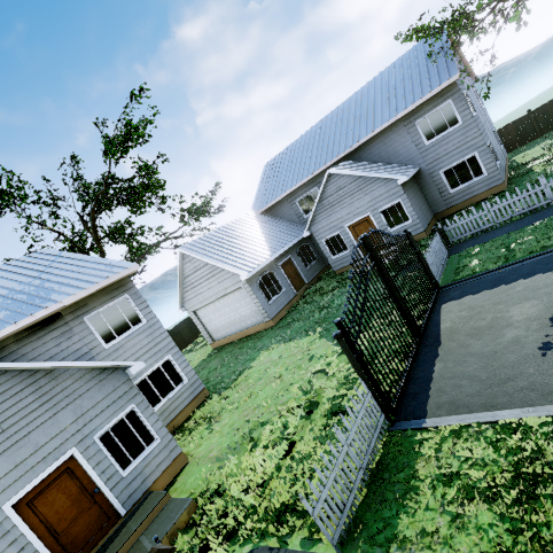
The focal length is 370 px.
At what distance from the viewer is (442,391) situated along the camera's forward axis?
7882mm

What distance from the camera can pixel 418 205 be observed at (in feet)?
65.6

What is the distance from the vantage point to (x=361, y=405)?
24.0ft

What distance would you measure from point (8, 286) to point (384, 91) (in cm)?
2211

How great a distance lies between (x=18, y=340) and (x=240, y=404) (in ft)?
24.5

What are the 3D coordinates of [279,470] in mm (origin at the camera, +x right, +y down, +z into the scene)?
(74, 4652, 8565)

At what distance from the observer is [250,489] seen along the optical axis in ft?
28.0

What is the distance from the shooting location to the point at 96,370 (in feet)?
33.7

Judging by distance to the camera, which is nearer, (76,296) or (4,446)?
(4,446)

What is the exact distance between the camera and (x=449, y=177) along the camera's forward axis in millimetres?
20587

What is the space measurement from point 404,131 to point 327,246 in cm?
767

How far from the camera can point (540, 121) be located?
90.7 ft

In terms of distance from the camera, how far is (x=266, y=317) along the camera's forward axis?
20.8m

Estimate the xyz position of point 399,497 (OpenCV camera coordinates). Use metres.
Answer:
(2.06, 3.69, 5.92)

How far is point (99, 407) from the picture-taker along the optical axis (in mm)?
9921

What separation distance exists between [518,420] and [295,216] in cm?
2165

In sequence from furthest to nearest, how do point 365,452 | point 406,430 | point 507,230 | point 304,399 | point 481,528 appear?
point 507,230, point 304,399, point 406,430, point 365,452, point 481,528

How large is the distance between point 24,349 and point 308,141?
874 inches

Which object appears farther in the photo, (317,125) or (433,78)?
(317,125)

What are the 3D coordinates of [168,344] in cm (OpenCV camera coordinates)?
(-453, 288, 1538)

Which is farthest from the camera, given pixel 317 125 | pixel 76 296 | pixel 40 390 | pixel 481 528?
pixel 317 125

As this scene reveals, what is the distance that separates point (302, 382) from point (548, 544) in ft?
26.7

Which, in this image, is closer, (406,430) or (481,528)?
(481,528)
